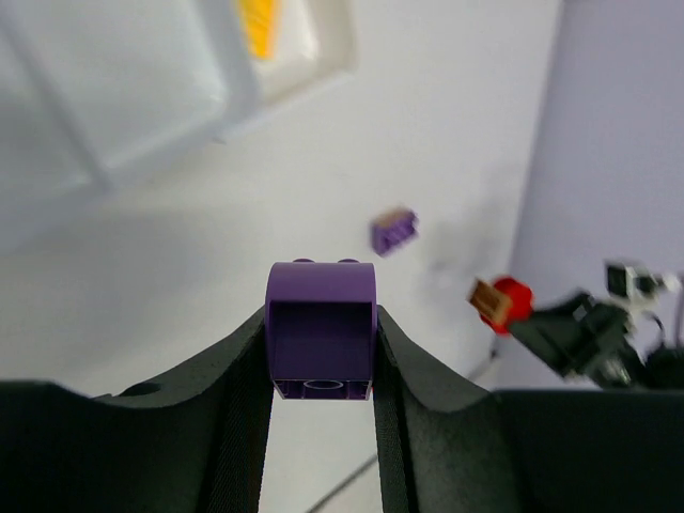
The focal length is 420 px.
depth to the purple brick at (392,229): 0.435 metres.
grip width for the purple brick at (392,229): 0.035 metres.
